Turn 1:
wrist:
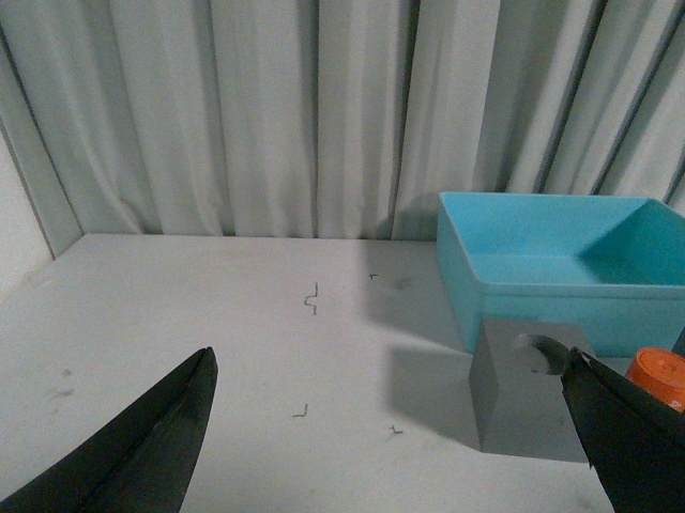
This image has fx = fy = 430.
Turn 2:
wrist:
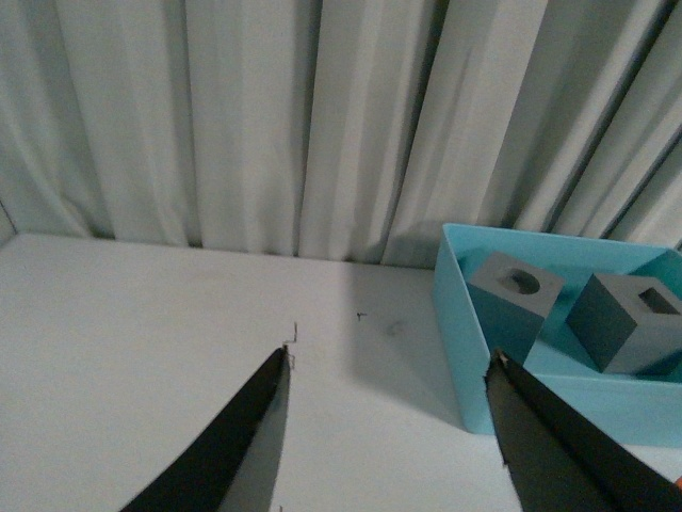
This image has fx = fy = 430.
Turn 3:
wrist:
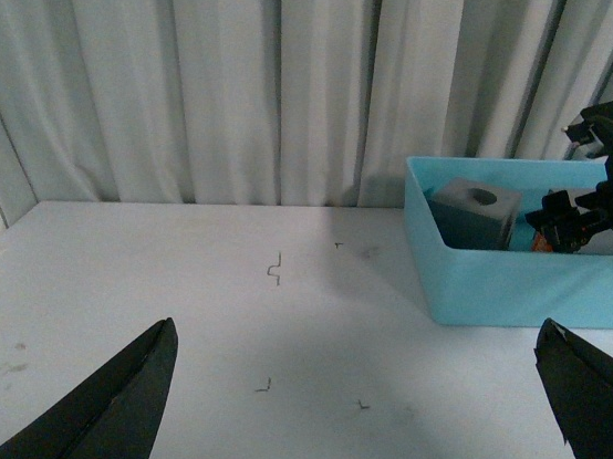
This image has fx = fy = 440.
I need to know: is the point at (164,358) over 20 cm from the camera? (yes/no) No.
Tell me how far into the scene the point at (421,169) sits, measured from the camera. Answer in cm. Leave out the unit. 61.6
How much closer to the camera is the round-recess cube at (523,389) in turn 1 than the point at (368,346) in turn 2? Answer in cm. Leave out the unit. 16.5
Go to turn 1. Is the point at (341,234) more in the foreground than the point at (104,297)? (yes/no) No.
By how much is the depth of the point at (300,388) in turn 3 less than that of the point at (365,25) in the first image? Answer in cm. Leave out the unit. 11.5
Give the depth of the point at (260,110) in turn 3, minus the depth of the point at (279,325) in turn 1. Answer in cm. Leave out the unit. 9.4
